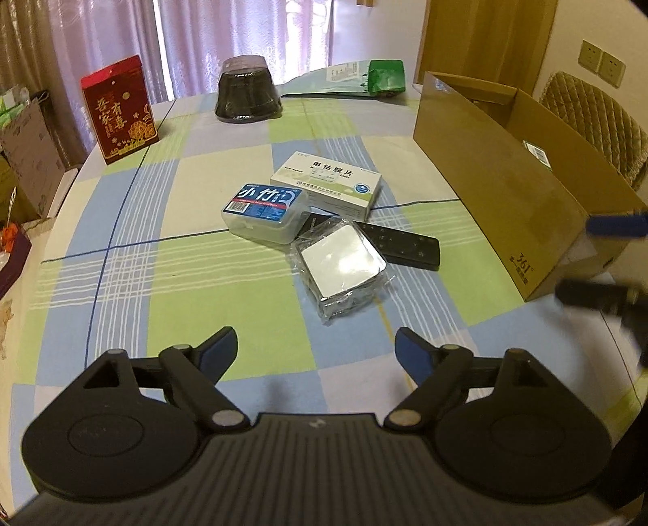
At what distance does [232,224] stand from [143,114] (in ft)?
0.972

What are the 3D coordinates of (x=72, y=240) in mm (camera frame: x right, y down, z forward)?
(-326, -23, 304)

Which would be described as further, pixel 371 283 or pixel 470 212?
pixel 470 212

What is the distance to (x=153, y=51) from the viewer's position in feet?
3.276

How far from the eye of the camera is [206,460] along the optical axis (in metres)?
0.045

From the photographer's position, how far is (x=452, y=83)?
0.386 m

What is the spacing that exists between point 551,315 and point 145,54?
5.399 ft

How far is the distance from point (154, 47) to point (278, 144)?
1.190m

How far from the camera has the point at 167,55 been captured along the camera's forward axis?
105.6cm

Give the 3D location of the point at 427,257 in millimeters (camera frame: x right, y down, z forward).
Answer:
(112, -1, 294)

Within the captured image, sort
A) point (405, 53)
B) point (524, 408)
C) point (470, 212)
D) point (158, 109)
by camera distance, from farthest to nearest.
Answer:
point (405, 53) > point (158, 109) > point (470, 212) > point (524, 408)

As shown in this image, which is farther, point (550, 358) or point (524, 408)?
point (550, 358)

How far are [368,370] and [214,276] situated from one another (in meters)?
0.168

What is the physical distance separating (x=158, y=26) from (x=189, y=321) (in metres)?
1.419

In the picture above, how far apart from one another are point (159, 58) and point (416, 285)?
58.21 inches

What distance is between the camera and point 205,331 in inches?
9.70

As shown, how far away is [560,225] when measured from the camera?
207mm

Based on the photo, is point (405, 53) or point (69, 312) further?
point (405, 53)

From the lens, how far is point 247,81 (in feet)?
1.469

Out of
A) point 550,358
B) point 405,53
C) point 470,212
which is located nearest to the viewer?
point 550,358

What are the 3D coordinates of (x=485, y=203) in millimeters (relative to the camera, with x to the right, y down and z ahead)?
(203, -66, 320)

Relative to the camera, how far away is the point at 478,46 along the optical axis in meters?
0.595

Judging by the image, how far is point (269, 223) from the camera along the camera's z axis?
278mm
